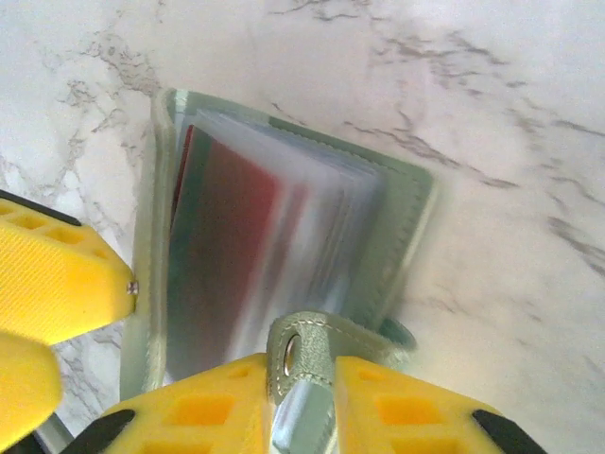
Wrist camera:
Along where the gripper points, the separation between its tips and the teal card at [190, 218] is 4.6 centimeters.
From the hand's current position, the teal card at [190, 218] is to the left.
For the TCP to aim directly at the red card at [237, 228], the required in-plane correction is 2.0 centimeters left and 2.6 centimeters up.
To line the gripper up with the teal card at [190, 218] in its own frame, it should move 3.9 centimeters left and 2.3 centimeters up.
